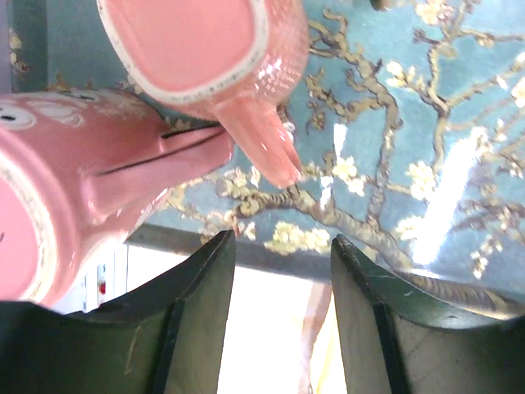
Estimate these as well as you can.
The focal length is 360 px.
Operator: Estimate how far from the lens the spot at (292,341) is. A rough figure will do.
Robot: 0.28 m
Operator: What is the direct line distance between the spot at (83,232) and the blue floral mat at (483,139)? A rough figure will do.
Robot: 0.22 m
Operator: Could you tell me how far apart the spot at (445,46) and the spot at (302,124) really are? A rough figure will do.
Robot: 0.09 m
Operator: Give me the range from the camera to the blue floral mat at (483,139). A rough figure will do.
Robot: 0.21 m
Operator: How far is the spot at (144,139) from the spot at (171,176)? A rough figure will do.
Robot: 0.04 m
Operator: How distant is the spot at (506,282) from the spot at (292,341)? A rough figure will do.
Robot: 0.16 m
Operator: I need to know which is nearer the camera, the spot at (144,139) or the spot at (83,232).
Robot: the spot at (83,232)
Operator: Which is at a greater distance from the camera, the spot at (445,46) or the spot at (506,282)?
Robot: the spot at (506,282)
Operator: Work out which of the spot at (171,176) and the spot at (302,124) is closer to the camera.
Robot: the spot at (171,176)
